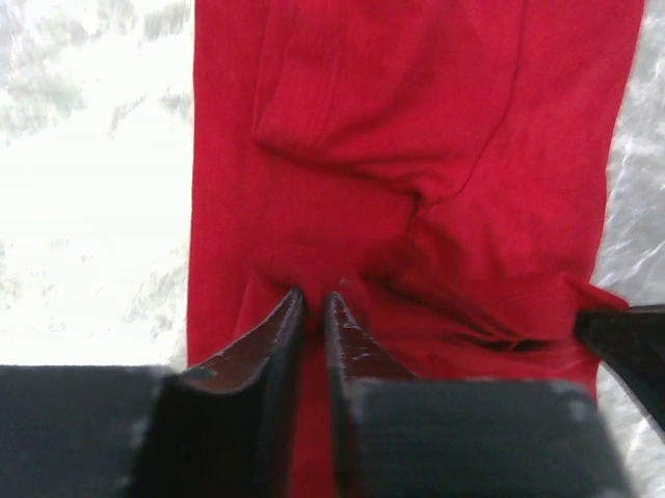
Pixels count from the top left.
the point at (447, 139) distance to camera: 7.7 in
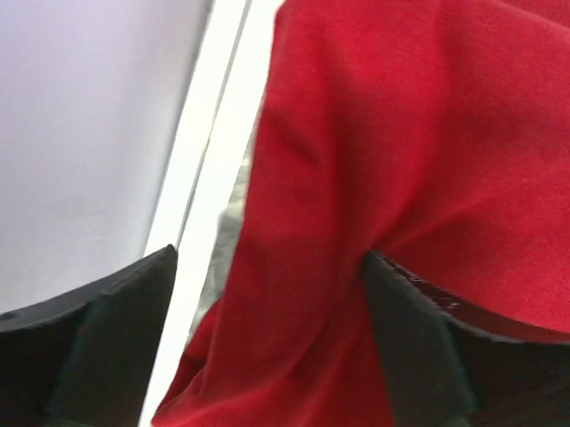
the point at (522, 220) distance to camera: 5.1 in
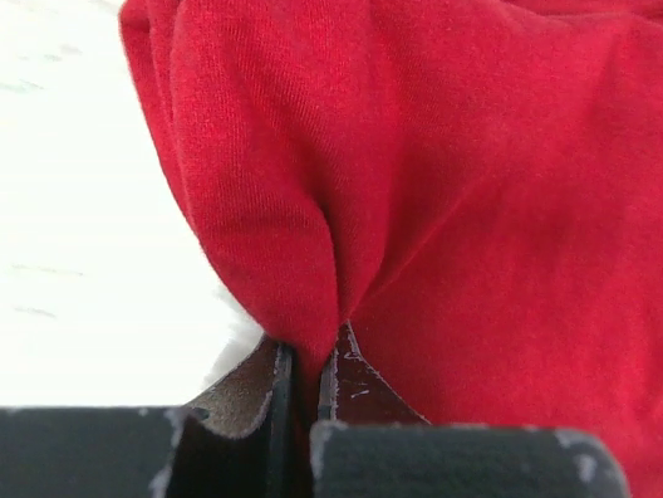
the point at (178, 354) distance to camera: 7.0 in
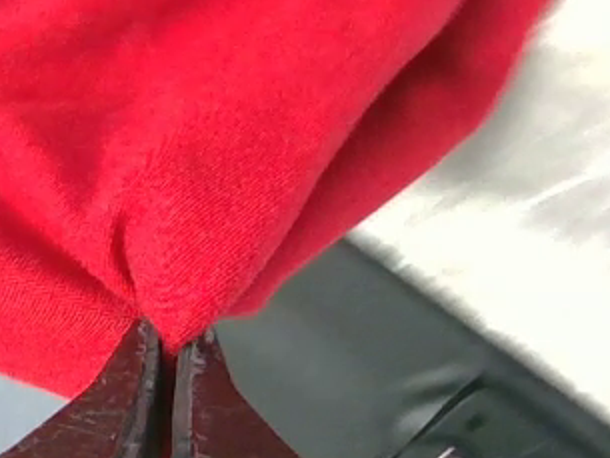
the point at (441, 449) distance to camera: 12.9 in
